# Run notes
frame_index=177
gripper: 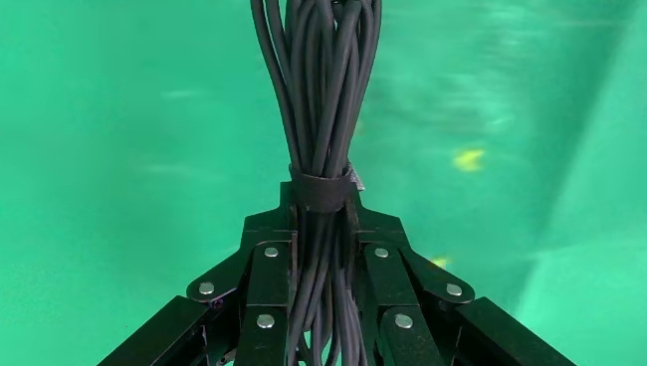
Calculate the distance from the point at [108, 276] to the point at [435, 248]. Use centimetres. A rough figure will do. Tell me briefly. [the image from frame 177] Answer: Best guess: 19 centimetres.
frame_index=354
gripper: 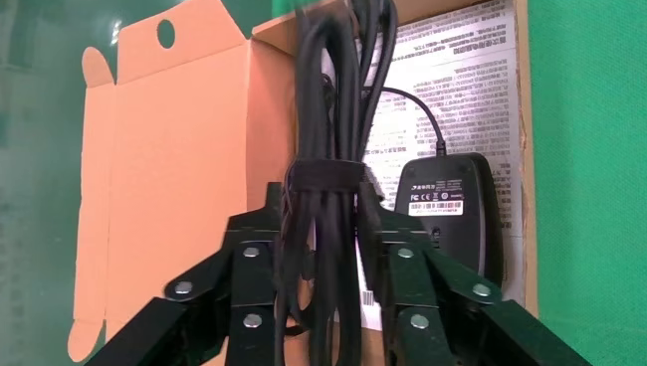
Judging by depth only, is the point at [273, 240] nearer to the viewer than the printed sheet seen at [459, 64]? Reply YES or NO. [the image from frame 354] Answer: YES
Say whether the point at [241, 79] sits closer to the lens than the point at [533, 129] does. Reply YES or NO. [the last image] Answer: NO
